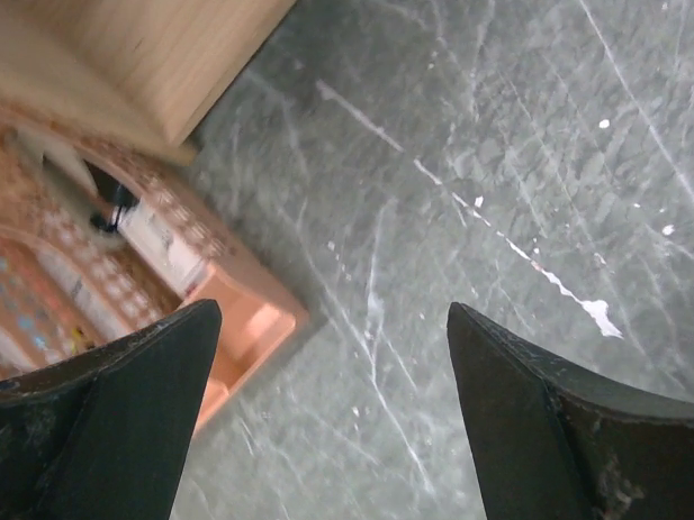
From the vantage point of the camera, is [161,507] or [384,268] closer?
[161,507]

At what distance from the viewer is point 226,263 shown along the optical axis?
33.2 cm

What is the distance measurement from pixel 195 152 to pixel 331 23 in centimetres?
16.6

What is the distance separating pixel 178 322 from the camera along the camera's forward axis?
124mm

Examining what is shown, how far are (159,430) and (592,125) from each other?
0.365 metres

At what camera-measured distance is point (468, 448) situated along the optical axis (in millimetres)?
359

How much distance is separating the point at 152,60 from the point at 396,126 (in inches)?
8.01

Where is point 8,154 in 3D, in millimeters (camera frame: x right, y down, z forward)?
(-299, -93, 386)

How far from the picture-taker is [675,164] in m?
0.329

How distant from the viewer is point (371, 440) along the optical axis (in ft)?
1.231

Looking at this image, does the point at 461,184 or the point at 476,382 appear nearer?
the point at 476,382

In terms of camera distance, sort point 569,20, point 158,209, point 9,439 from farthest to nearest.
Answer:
point 569,20 > point 158,209 > point 9,439

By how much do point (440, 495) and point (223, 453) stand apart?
0.644 ft

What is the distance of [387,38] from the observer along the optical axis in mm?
375

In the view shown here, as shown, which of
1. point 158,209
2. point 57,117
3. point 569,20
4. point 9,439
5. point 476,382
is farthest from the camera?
point 569,20

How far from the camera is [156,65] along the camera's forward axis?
0.346 metres

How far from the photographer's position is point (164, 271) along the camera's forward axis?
372 millimetres

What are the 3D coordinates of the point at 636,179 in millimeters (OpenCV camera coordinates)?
(223, -62, 334)

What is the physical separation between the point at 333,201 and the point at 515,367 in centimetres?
31.1

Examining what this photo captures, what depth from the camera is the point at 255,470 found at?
39.7 cm

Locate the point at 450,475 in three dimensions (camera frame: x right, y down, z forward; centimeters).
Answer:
(8.6, 17.9, 36.2)

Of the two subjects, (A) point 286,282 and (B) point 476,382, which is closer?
(B) point 476,382

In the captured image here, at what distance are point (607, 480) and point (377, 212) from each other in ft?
1.079
